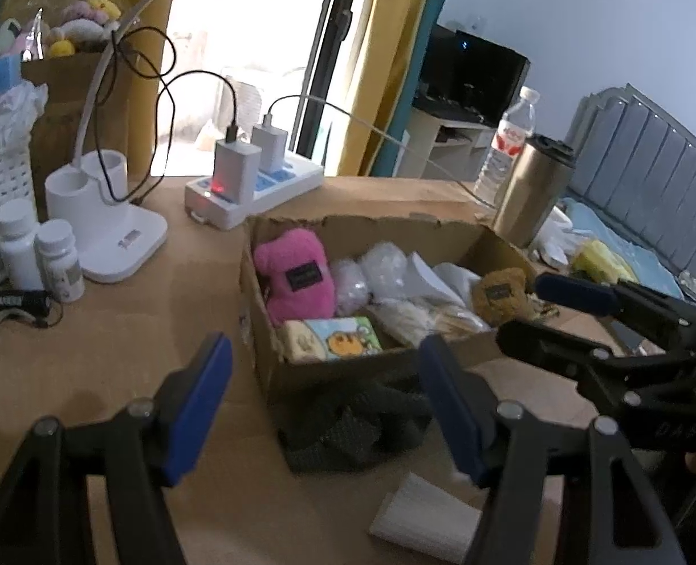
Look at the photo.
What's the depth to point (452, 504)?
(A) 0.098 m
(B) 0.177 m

B

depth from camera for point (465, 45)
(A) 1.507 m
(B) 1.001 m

A

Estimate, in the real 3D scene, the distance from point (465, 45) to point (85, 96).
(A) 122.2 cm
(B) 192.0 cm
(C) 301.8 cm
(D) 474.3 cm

B

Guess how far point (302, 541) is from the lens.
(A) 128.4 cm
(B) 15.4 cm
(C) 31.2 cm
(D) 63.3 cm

B

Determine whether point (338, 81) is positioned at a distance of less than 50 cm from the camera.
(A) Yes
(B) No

B

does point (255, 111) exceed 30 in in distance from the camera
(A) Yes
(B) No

A

